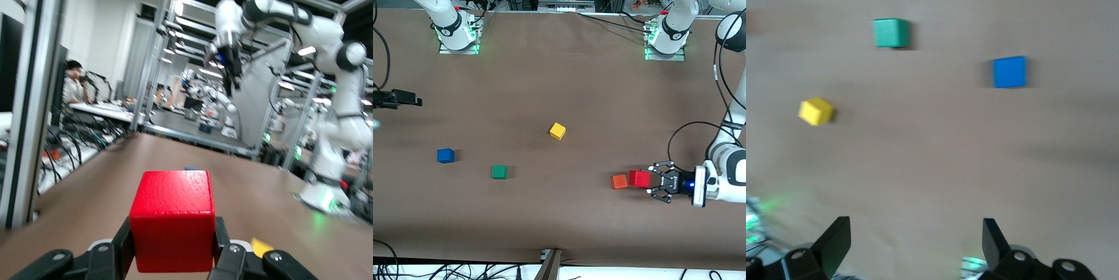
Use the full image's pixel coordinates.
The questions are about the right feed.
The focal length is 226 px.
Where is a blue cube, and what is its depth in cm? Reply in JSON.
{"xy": [1009, 72], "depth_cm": 39.2}
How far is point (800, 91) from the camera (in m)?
0.606
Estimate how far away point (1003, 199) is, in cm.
54.4
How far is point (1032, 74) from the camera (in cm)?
42.2
